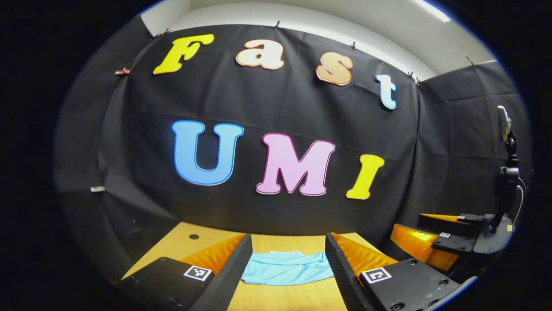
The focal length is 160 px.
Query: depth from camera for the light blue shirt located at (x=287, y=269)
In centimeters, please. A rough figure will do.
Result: Close to 50cm.
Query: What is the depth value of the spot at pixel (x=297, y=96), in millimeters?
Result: It's 708mm away.
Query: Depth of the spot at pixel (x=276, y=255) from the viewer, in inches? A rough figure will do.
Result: It's roughly 24in from the lens.
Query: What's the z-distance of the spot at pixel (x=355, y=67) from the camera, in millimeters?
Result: About 717mm.
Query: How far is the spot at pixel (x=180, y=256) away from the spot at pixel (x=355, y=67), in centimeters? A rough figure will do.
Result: About 140cm.
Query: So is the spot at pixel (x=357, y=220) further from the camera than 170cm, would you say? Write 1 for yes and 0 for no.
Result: 0
